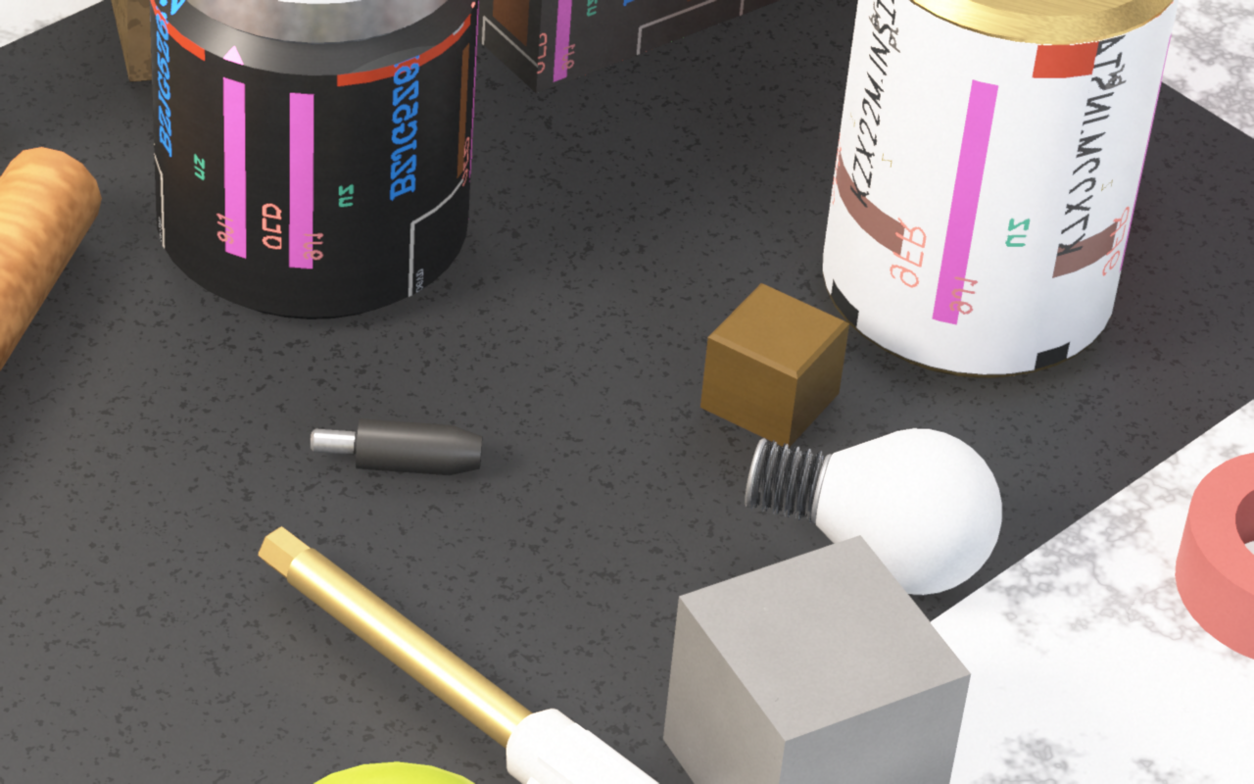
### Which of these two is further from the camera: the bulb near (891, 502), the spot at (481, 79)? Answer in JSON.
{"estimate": "spot at (481, 79)"}

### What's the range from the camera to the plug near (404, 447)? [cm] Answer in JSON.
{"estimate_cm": 80.5}

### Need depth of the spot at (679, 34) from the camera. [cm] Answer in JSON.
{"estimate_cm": 94.5}

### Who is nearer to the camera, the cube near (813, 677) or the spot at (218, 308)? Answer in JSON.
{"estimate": "cube near (813, 677)"}

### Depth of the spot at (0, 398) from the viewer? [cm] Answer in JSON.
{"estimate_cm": 82.3}

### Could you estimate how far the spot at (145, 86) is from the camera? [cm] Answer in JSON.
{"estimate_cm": 91.6}

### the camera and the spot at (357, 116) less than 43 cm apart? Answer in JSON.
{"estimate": false}

